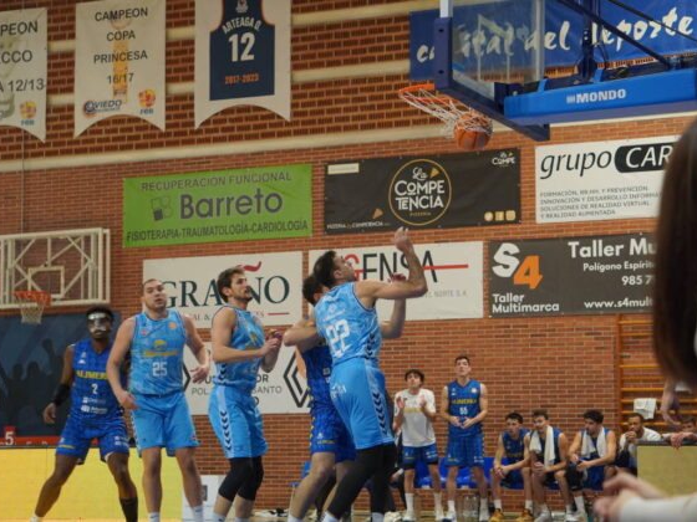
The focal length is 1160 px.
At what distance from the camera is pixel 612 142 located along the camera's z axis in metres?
16.3

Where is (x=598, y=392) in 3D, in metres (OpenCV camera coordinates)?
(3.44, 1.81, 16.00)

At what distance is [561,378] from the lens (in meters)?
16.2

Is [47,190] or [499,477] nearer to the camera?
[499,477]

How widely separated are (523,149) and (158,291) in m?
7.99

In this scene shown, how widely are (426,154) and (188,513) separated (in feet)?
20.7

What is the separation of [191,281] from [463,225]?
460 cm

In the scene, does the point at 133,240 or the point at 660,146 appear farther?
the point at 133,240

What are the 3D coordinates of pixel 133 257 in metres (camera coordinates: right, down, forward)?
(-3.54, -0.05, 19.05)

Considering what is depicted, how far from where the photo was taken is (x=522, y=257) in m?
16.6

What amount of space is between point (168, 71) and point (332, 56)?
115 inches

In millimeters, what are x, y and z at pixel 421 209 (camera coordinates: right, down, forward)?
(1087, -771, 17307)

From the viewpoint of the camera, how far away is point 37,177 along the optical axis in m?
19.9

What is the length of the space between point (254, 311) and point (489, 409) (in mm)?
4034

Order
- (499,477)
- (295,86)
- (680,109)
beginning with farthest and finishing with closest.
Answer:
(295,86) > (499,477) > (680,109)

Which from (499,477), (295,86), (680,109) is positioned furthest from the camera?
(295,86)

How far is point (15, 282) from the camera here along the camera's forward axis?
19359 mm

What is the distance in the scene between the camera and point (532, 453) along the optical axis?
1529 cm

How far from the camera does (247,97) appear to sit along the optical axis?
18.6 m

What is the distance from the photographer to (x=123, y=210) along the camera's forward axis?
19203 millimetres

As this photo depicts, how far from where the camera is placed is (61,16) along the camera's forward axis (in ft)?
65.3

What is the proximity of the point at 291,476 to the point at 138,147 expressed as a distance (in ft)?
19.9
